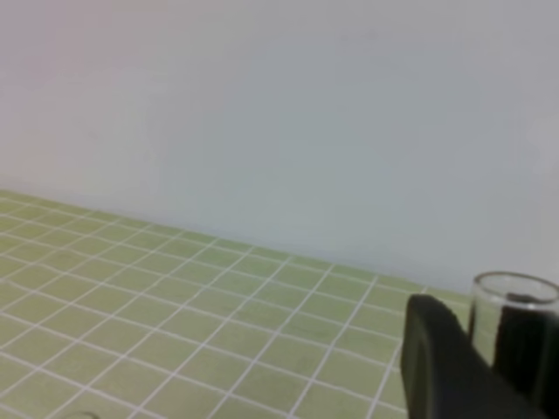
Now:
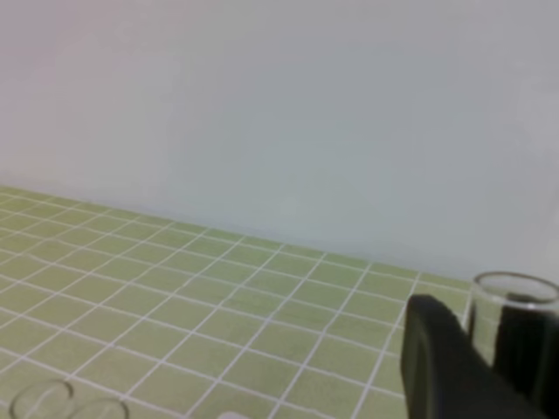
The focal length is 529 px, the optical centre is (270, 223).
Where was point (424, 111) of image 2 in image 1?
[432, 128]
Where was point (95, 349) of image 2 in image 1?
[109, 361]
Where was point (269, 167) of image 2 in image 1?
[278, 179]
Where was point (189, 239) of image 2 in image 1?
[198, 249]
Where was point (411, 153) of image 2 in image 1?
[418, 169]
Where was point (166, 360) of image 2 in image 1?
[178, 373]
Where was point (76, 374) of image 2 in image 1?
[91, 386]
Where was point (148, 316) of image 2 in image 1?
[160, 327]
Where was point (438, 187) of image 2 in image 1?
[444, 202]
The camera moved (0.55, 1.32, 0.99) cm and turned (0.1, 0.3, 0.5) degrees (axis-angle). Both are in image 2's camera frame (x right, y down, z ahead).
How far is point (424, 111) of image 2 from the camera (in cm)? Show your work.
In image 1: (432, 128)
Lens distortion: small
With the camera's turn undone = (432, 128) rotated by (-0.1, -0.3, -0.5) degrees = (428, 128)
Shift in y = 128 - 111 = 17 px
Pixels from centre = 128 - 223 = -95 px
Depth = (focal length * move down - pixels from centre * move ahead) / shift = (529 * 1.32 - (-95) * 0.99) / 17 = (698.28 - (-94.05)) / 17 = 792.33 / 17 = 46.6 cm
